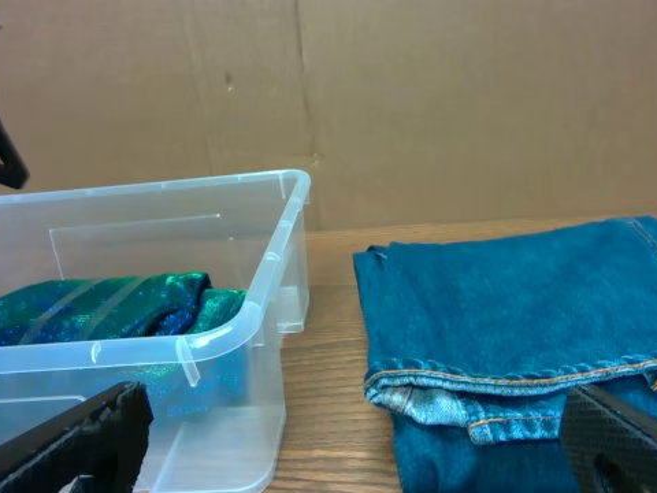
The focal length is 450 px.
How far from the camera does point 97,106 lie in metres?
0.619

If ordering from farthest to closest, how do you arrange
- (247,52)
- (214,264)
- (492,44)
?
(247,52) > (492,44) > (214,264)

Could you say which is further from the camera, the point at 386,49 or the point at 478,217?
the point at 478,217

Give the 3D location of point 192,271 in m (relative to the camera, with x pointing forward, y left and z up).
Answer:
(0.451, 0.135, -0.025)

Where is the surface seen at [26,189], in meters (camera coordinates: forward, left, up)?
(0.688, 0.451, 0.085)

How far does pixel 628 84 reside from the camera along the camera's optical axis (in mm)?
522

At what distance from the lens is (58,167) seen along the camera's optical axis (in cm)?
66.6

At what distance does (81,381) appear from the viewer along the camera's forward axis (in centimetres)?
22.2

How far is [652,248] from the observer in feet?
1.175

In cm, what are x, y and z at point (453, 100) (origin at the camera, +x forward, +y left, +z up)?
(55.8, -16.1, 18.7)

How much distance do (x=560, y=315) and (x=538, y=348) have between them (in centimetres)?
3.8

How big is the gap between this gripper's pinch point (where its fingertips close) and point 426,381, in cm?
17.9

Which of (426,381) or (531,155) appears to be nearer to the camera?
(426,381)

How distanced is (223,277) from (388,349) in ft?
0.856

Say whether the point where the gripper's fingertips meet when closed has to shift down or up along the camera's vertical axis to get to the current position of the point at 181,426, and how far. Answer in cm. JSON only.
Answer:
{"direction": "down", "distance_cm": 6.4}

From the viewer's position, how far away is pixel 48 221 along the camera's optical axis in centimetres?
49.0

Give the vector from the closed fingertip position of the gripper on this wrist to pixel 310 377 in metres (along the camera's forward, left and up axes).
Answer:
(0.284, 0.021, -0.076)

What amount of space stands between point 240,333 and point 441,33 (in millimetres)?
468

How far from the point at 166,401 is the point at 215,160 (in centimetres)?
45.3

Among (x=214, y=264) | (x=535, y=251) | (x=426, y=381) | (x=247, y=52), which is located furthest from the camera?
(x=247, y=52)

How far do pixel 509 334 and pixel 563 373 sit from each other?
2.38 inches

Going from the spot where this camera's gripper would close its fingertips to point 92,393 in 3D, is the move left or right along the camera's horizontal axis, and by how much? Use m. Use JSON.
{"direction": "left", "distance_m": 0.124}

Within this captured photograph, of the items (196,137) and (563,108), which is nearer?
(563,108)

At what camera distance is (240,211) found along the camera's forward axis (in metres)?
0.463

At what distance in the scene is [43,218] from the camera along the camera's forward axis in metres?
0.489

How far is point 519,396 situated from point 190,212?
1.166ft

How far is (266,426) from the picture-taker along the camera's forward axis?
0.276 m
